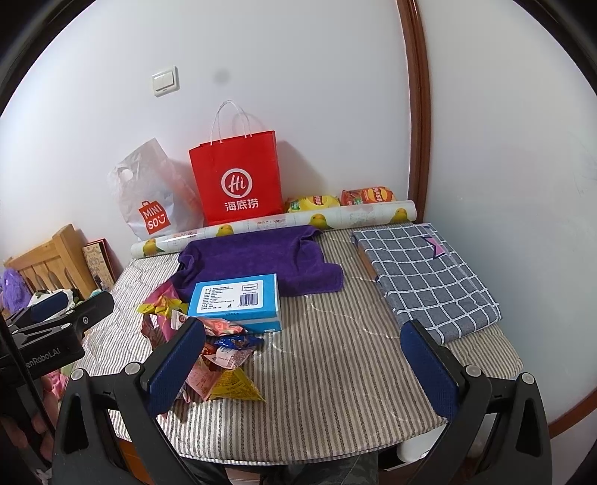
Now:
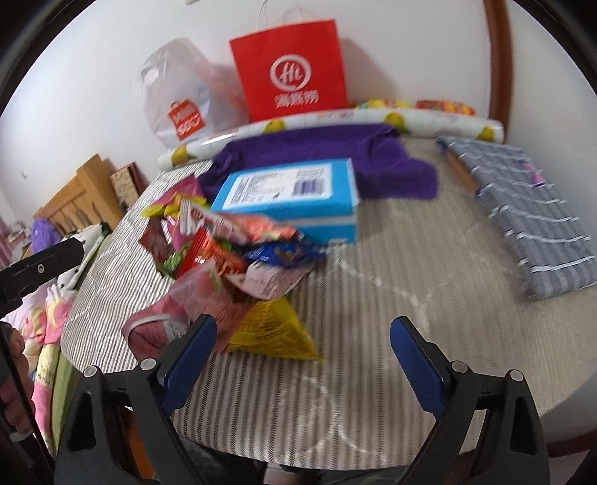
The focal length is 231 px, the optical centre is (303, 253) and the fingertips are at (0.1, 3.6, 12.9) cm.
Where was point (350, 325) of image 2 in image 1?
[279, 380]
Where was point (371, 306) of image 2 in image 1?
[291, 369]
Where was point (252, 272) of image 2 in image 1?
[219, 353]
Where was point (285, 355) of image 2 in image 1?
[243, 397]
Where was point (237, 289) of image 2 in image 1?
[212, 363]
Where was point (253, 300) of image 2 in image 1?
[221, 369]
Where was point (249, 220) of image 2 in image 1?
[214, 321]
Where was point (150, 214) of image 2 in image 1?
[144, 311]
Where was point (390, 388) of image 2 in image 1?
[305, 413]
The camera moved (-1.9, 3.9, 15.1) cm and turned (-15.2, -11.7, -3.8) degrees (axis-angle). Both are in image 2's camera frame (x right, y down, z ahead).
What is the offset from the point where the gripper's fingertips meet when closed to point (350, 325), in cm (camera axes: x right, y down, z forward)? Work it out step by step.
Match in image 1: (279, 380)
Lens distortion: too large to triangulate
Depth ~ 18.6 cm
Right of the camera ~ 4.0 cm
Down from the camera ~ 6.0 cm
From the fingertips = (right, down, depth) - fingertips = (4.0, 6.0, 18.6) - (0.1, 3.6, 12.9) = (3.9, 2.4, 5.7) cm
Between the fingers? no
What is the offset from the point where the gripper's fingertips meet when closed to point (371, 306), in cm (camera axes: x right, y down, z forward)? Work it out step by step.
Match in image 1: (291, 369)
Lens distortion: too large to triangulate
Depth ~ 19.4 cm
Right of the camera ~ 6.1 cm
Down from the camera ~ 4.7 cm
From the fingertips = (right, down, depth) - fingertips = (6.1, 4.7, 19.4) - (0.1, 3.6, 12.9) = (6.0, 1.1, 6.5) cm
Between the fingers? no
